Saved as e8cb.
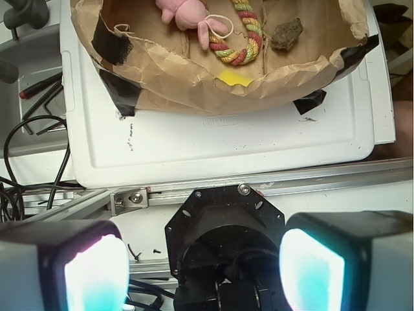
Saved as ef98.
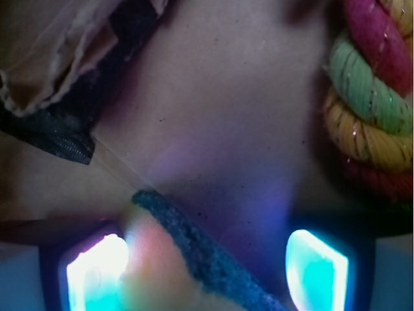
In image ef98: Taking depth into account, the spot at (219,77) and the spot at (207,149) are 0.027 m apart.
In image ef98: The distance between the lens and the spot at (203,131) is 0.082 m.
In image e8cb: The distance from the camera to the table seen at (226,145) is 0.291 m.
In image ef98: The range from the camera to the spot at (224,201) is 0.083 m.
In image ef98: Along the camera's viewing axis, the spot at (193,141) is 0.083 m out.
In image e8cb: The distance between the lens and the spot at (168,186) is 0.299 m.
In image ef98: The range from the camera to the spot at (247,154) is 0.081 m.
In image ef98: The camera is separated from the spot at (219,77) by 0.079 m.
